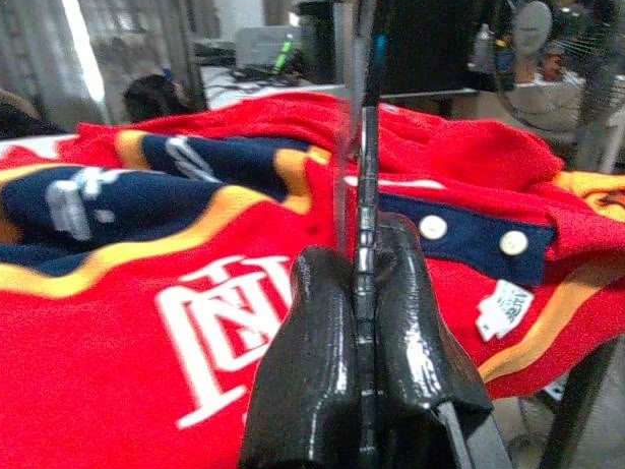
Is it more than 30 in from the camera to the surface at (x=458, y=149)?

Nope.

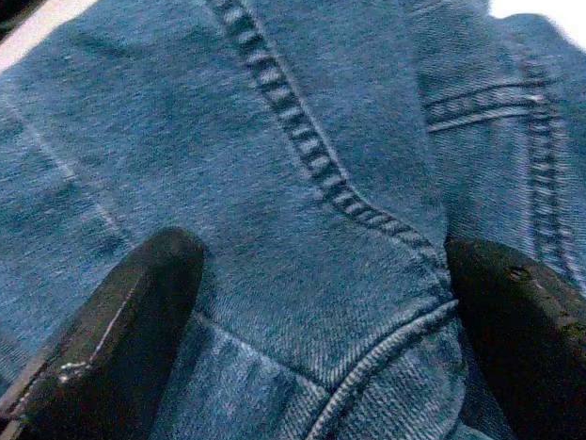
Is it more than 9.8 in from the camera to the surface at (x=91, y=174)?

Nope.

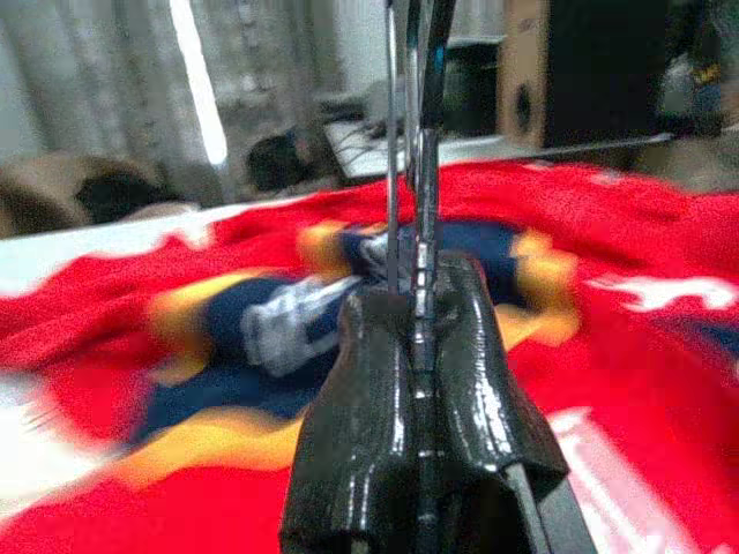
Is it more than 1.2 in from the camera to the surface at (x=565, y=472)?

Yep.

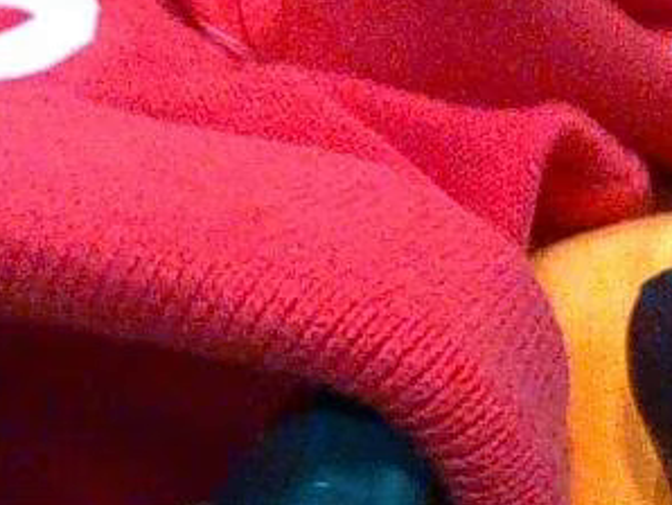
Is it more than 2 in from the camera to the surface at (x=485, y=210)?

Yep.

